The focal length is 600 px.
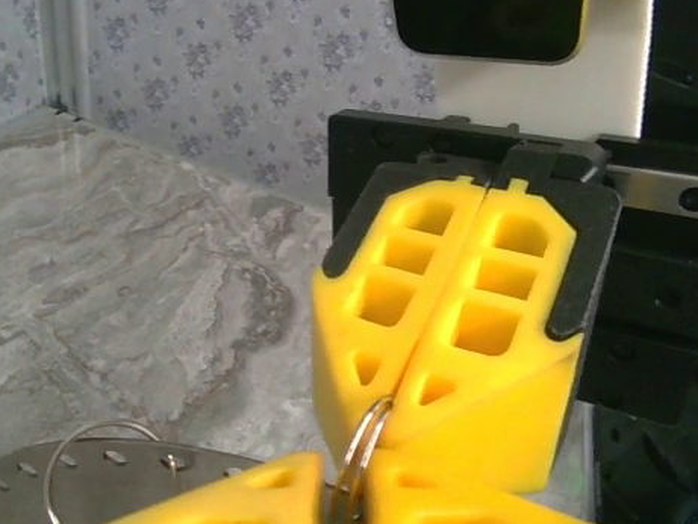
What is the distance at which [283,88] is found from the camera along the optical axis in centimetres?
73.4

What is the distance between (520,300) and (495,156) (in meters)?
0.051

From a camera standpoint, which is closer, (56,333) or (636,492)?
(636,492)

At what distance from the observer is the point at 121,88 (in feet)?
2.637

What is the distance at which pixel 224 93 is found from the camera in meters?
0.762

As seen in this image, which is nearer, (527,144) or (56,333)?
(527,144)

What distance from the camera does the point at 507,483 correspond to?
0.105m

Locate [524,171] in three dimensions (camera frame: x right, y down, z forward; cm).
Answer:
(3.8, -1.9, 12.9)

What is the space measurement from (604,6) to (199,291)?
0.490m

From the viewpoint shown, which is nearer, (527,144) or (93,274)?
(527,144)

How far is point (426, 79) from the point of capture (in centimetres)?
67.6

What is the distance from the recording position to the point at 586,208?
4.69 inches

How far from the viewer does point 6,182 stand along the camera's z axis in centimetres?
62.9

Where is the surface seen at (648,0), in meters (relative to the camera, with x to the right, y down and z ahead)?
(0.064, -0.056, 0.127)

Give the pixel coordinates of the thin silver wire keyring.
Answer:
(361, 430)

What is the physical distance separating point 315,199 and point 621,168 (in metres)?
0.609

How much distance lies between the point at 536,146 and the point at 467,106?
1.11 inches

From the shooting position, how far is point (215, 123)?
0.791m
